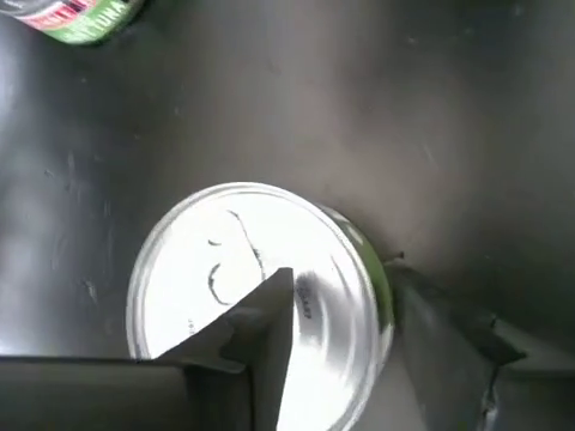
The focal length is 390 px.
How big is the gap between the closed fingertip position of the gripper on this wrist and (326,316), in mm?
9

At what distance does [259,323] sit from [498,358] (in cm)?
4.0

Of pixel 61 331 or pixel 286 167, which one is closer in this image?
pixel 286 167

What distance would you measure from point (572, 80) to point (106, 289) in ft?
0.661

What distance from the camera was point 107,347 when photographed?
0.592ft

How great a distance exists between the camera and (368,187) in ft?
0.460

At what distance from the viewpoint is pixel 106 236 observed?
18.6cm

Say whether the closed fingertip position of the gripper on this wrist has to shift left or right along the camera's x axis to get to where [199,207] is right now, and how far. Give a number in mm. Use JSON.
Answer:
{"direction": "left", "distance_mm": 41}

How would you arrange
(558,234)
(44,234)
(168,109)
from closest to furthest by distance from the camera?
(558,234) < (168,109) < (44,234)

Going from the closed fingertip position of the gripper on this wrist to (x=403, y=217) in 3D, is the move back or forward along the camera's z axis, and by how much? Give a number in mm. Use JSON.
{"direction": "forward", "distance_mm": 26}

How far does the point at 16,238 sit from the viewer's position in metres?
0.210

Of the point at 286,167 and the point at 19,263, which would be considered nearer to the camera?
the point at 286,167

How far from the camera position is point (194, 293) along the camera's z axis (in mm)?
122

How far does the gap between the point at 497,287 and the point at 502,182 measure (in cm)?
3.4

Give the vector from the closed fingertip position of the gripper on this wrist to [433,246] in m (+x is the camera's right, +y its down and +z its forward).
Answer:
(0.036, -0.010, 0.021)

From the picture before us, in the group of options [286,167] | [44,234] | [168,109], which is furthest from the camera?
[44,234]

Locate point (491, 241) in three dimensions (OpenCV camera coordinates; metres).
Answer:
(0.066, 0.008, 0.123)

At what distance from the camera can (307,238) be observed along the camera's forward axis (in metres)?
0.110

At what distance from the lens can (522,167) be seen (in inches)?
4.79

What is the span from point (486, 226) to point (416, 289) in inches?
1.98

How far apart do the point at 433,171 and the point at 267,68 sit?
7.9 cm

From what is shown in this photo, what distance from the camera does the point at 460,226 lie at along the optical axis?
127 mm

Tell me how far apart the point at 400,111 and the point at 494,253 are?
0.190ft

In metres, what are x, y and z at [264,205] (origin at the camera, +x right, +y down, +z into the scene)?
(-0.007, -0.003, 0.116)

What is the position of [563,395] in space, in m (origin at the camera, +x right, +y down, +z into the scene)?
(0.033, 0.022, 0.045)

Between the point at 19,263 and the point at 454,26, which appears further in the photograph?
the point at 19,263

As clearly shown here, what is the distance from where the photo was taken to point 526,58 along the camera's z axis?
12.4 centimetres
